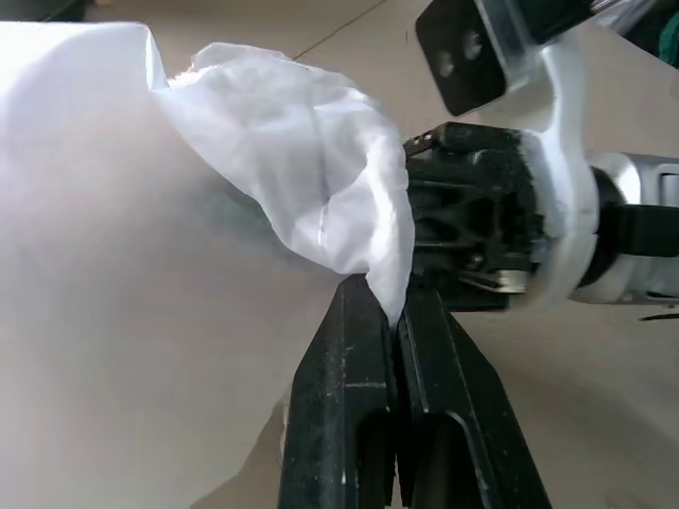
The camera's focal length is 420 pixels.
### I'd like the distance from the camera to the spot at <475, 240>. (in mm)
Roughly 121 millimeters

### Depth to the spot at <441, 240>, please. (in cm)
Roughly 11.8 centimeters

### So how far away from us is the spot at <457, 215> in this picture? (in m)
Roughly 0.120 meters

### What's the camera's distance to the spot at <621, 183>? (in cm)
Roughly 13.8 centimeters

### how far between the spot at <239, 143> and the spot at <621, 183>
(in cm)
Roughly 12.3 centimeters

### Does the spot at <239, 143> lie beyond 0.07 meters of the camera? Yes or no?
Yes

